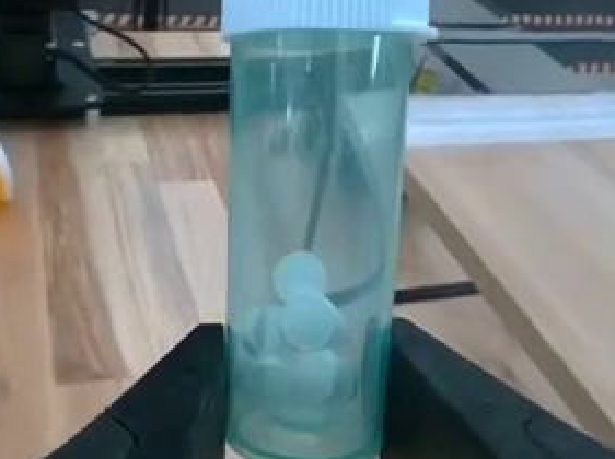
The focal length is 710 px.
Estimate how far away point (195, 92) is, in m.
0.623
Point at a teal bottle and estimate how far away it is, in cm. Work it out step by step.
Pixel: (320, 230)
Edge pixels: (228, 220), (401, 220)
Span in the image = 401 - 228 = 173 px
Actual span ≈ 2.4 cm
Distance = focal length * actual span / span in the image = 710 * 2.4 / 173 = 9.8 cm
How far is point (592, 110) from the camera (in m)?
0.372
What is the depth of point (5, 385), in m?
0.373
